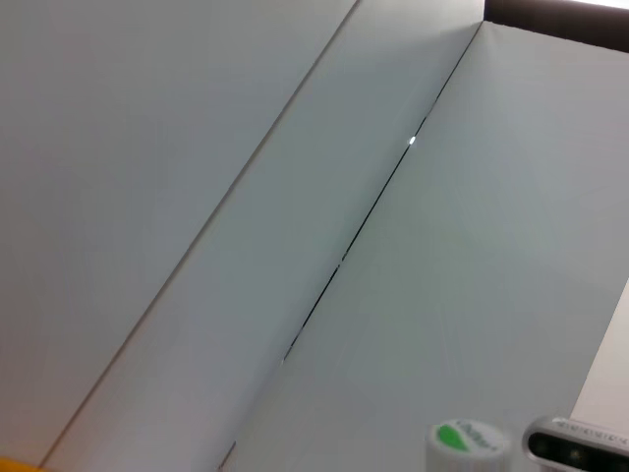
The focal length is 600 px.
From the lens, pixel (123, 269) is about 52 centimetres away.
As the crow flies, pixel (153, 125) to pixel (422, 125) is 68 centimetres.
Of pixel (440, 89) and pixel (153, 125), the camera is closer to pixel (153, 125).
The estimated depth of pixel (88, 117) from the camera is 43 centimetres.
